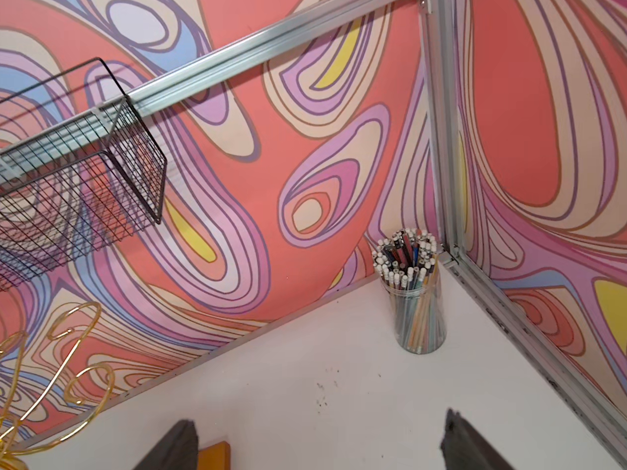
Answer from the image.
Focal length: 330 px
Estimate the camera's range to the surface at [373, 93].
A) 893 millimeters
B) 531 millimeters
B) 531 millimeters
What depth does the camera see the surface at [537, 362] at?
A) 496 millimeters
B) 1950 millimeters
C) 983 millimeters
A) 496 millimeters
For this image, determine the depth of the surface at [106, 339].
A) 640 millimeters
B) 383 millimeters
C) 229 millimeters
A) 640 millimeters
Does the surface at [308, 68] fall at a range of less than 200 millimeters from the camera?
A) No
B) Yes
A) No
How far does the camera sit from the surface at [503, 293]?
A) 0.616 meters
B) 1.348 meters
A) 0.616 meters
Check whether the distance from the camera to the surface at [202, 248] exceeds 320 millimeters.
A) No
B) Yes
B) Yes
